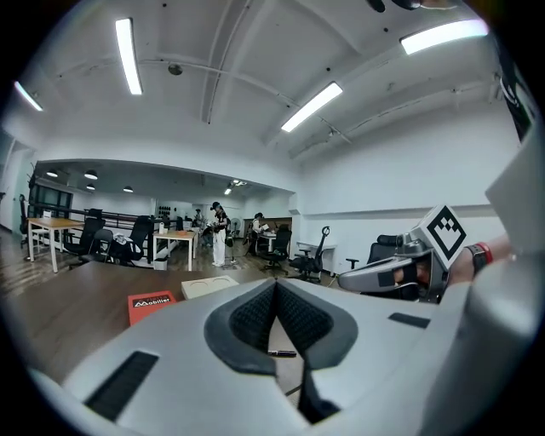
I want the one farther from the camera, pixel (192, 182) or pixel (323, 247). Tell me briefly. That's pixel (192, 182).
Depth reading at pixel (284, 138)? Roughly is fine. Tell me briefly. About 10 ft.
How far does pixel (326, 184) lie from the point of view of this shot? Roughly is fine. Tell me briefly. Maybe 10 ft.
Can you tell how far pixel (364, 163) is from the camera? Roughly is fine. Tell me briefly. It's 7 ft away.
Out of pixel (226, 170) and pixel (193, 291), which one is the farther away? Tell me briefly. Probably pixel (226, 170).
